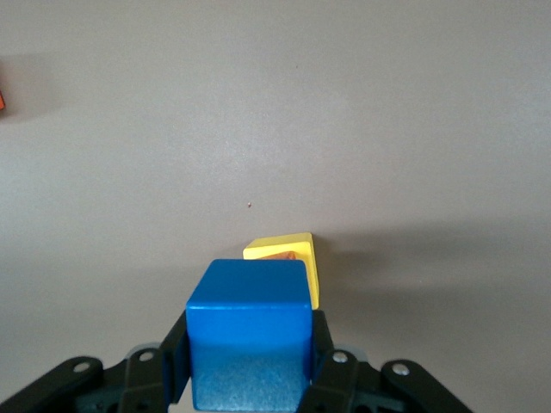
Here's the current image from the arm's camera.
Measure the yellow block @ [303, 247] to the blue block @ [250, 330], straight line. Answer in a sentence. Measured in 3D, the distance from the yellow block @ [303, 247] to the blue block @ [250, 330] is 4.5 in.
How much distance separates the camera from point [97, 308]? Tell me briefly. The depth at point [97, 308] is 12.2 in.
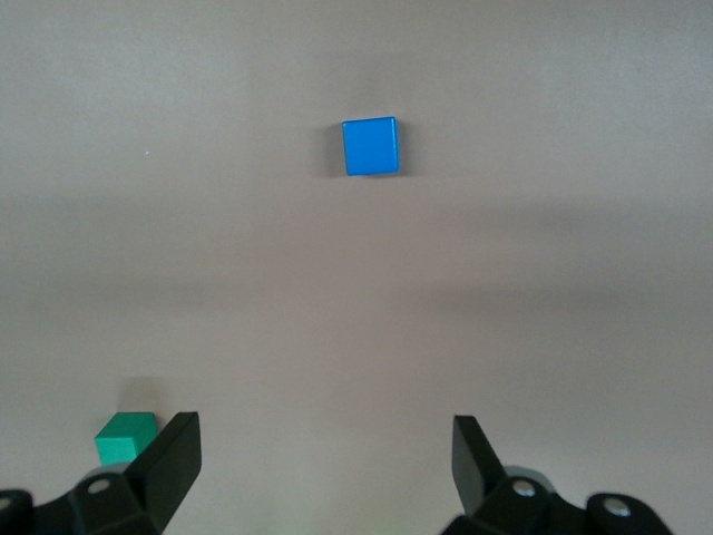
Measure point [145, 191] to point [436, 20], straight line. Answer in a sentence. Measured in 3D, the distance from point [145, 191] to point [436, 20] is 13.6 in.
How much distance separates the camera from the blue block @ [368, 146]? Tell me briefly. The depth at the blue block @ [368, 146] is 15.7 in.
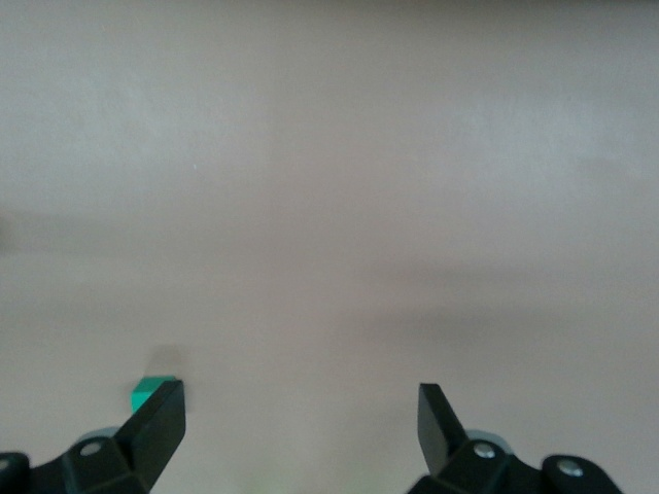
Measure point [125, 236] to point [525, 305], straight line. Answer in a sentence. Measured in 3D, the distance from point [125, 236] to point [525, 305] is 24.9 in.
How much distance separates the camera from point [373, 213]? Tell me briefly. The depth at point [373, 213] is 23.7 in.
